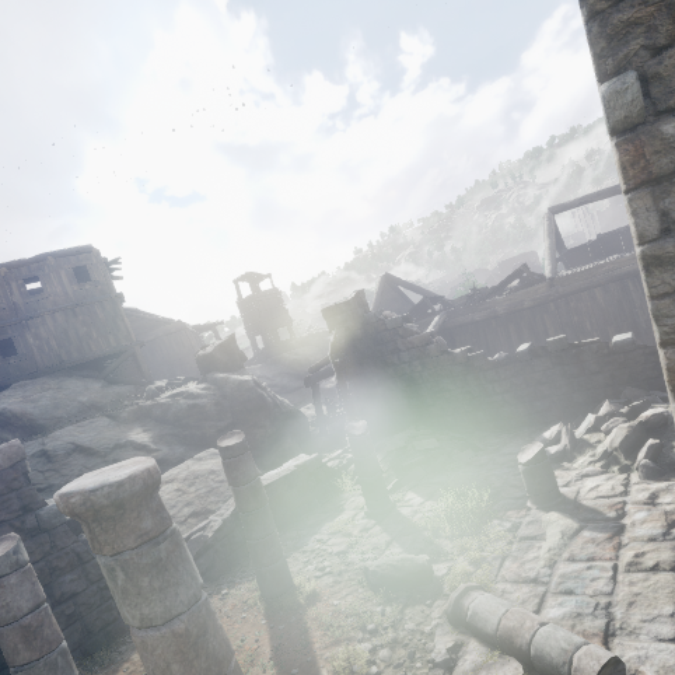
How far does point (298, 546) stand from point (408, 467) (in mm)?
3810

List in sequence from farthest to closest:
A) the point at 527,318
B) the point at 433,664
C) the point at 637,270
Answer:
the point at 527,318 → the point at 637,270 → the point at 433,664

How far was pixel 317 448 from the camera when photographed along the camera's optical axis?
21616 millimetres

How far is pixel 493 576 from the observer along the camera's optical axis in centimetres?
688

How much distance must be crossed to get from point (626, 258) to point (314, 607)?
16391 millimetres

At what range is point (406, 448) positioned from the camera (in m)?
13.2

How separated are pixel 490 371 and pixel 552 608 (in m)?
8.78

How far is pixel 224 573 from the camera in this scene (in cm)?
969

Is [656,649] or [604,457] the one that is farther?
[604,457]

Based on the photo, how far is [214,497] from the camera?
42.1 feet

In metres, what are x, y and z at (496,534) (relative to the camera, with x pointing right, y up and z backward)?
(2.88, -3.59, -7.94)

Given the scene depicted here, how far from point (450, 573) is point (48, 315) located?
78.2 feet

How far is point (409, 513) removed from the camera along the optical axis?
10.2 metres

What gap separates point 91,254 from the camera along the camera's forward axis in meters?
24.7

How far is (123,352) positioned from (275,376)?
1430 centimetres

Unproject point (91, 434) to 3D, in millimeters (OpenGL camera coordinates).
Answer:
(-9542, -3817, -16972)

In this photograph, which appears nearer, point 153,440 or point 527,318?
point 153,440

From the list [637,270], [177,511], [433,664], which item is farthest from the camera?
[637,270]

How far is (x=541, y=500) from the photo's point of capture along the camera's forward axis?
8496 mm

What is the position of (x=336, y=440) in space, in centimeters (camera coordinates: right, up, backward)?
(-4, -543, -2304)

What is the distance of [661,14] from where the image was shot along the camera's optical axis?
9.28 feet

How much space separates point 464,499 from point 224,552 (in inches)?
218
